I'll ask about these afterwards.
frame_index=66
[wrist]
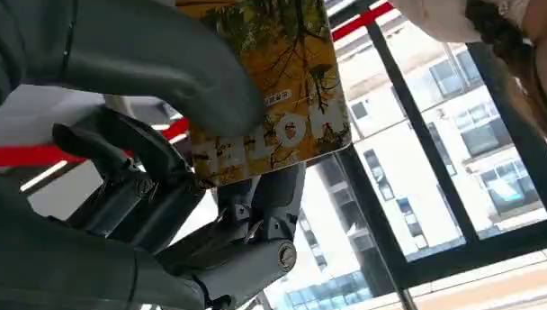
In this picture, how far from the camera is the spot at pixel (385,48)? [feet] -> The spot at pixel (385,48) sits about 10.8 feet away.
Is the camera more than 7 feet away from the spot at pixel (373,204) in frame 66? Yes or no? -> yes
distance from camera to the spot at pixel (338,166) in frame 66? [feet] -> It's roughly 11.7 feet from the lens.
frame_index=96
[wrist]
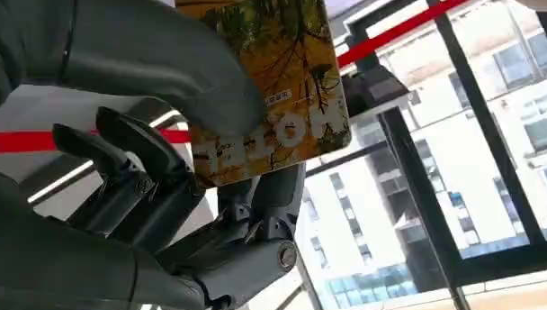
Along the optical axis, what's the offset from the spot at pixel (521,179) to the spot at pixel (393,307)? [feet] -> The spot at pixel (393,307) sits 2.2 feet further back.
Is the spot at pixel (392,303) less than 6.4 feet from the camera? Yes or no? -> no
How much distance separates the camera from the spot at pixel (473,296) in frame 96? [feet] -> 11.1 feet, roughly.
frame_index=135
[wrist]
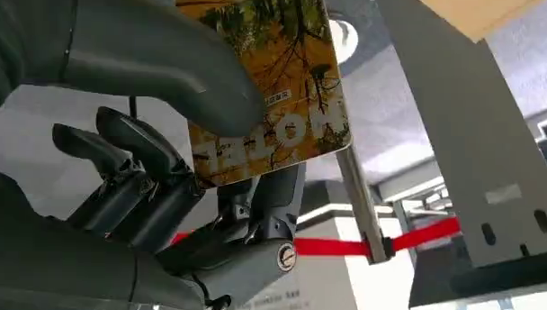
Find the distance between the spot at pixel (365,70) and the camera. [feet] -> Around 5.9 feet.
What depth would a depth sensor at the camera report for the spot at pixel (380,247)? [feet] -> The depth is 4.0 feet.
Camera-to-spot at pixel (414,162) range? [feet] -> 10.1 feet, roughly.
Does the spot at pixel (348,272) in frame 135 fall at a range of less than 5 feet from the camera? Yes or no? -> no
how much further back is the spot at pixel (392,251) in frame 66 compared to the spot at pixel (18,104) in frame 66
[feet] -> Roughly 3.0 feet.
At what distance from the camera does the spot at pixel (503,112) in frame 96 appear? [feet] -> 9.8 feet.
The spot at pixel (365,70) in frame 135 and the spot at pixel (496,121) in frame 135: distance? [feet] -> approx 3.1 feet
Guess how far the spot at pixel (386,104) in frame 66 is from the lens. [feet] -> Roughly 10.9 feet from the viewpoint.
